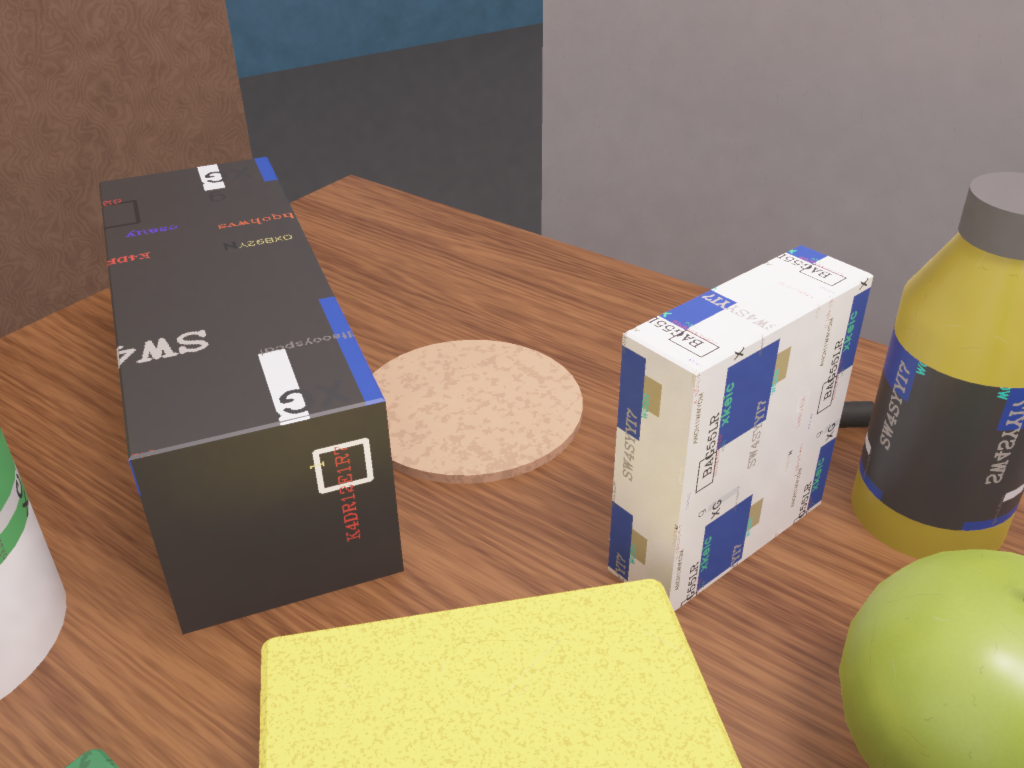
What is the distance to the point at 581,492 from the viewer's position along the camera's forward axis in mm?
346

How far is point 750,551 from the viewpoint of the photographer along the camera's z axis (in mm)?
317

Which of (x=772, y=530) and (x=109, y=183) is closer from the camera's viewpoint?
(x=772, y=530)

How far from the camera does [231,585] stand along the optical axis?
0.291 metres

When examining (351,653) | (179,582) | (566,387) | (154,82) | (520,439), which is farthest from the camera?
(154,82)

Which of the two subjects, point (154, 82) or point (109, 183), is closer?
point (109, 183)

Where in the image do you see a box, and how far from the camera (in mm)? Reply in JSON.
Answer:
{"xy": [731, 418], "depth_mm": 268}

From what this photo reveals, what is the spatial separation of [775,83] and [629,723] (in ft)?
1.621

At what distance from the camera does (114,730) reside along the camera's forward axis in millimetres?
268

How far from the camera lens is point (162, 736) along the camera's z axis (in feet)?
0.873

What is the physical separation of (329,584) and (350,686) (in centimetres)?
6.2

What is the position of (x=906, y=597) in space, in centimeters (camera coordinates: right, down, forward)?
(9.4, 5.1, 23.0)

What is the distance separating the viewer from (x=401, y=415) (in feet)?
1.240

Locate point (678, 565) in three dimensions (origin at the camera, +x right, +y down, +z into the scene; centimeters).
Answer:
(4.9, 5.4, 28.7)

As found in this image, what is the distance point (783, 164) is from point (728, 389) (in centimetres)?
43.1

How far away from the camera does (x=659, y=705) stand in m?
0.241

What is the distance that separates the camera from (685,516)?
27.6 cm
